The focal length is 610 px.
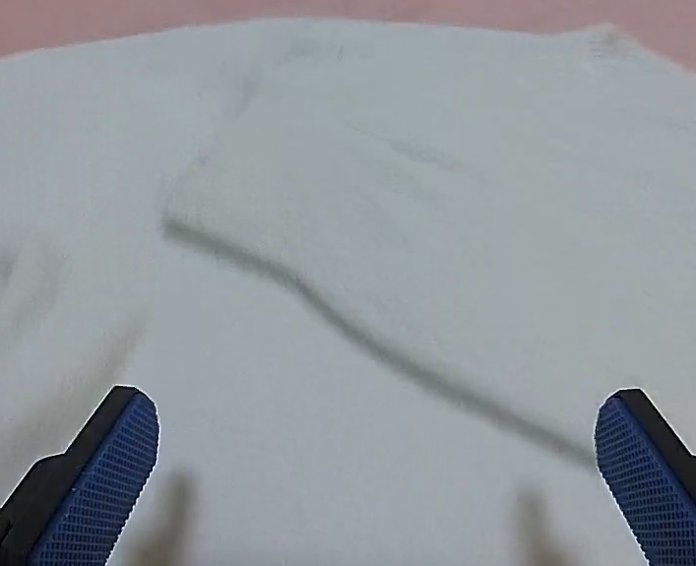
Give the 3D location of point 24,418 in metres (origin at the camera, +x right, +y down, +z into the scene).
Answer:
(-0.093, 0.040, 0.153)

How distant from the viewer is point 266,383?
6.87 inches

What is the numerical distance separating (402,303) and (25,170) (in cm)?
15.7

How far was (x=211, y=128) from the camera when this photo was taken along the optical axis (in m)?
0.227

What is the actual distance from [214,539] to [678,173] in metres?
0.222

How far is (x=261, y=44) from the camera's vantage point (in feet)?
0.845

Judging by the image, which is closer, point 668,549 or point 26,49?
point 668,549

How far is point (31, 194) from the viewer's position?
0.678 feet

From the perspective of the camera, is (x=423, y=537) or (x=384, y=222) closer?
(x=423, y=537)

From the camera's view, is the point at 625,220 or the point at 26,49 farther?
the point at 26,49

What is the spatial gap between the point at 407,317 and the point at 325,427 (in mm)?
43

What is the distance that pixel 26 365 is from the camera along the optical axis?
160 millimetres

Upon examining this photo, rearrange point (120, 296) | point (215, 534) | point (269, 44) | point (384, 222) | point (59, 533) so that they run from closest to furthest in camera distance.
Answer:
point (59, 533) < point (215, 534) < point (120, 296) < point (384, 222) < point (269, 44)

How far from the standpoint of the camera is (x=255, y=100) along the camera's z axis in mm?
236

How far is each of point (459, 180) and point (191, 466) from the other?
0.442 feet

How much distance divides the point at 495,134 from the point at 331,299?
10.0cm

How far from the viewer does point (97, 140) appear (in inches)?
8.83

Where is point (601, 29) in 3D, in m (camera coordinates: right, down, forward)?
(0.133, -0.132, 0.279)

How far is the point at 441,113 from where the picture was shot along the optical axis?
0.236 metres

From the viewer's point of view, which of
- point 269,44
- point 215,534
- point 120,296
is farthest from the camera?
point 269,44

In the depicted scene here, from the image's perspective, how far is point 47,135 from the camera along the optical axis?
0.743 feet

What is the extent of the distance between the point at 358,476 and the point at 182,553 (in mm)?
53

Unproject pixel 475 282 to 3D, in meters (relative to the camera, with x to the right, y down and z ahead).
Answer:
(0.041, 0.000, 0.193)
